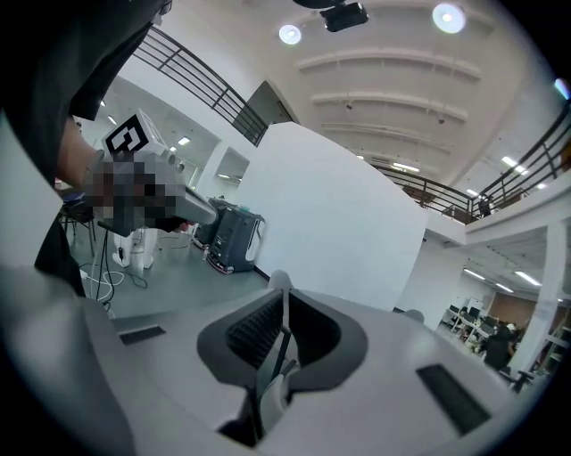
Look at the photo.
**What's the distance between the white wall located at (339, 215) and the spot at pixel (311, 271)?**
Somewhere around 95.8cm.

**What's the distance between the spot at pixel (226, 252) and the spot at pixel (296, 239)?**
Somewhere around 114.0cm.

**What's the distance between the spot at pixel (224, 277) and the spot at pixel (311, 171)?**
Somewhere around 229.7cm.

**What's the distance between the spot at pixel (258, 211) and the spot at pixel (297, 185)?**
Somewhere around 95.0cm.

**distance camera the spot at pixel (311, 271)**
Its depth is about 198.5cm.

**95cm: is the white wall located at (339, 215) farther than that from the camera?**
yep

